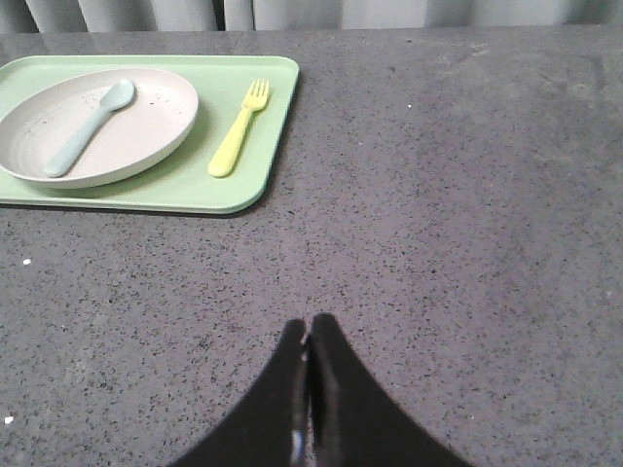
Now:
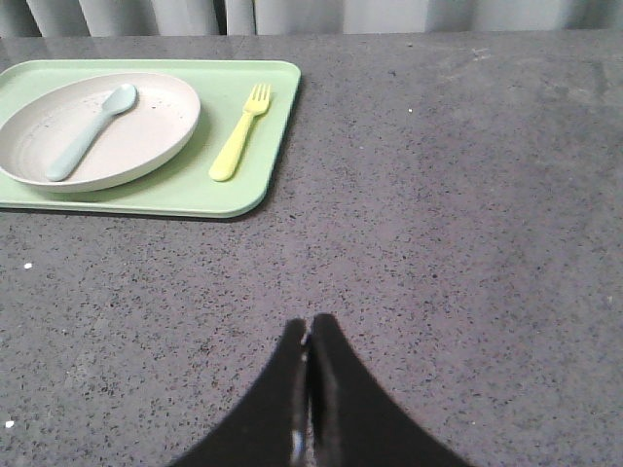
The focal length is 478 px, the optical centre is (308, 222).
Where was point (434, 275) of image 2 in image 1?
[433, 271]
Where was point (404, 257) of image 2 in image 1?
[403, 252]
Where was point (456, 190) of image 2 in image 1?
[455, 185]
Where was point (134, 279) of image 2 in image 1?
[133, 275]
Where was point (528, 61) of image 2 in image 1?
[527, 56]
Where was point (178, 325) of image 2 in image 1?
[177, 321]
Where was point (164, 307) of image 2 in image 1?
[163, 303]
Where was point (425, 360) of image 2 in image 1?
[424, 355]
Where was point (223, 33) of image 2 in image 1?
[221, 29]
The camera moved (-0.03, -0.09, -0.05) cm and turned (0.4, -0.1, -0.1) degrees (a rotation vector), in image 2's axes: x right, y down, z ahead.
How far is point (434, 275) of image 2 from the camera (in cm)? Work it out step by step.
In image 1: (433, 271)
Lens distortion: small
Corrected for the turn = (433, 271) rotated by (-0.4, 0.1, 0.1) degrees = (434, 275)
Disparity in x = 434 − 434 = 0 px, too small to triangulate
Estimated depth ≈ 34.4 cm
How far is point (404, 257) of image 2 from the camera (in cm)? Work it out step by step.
In image 1: (403, 252)
Lens distortion: small
Corrected for the turn = (403, 252) rotated by (-0.4, 0.1, 0.1) degrees = (404, 256)
Disparity in y = 256 − 257 = -1 px, too small to triangulate
Estimated depth ≈ 35.8 cm
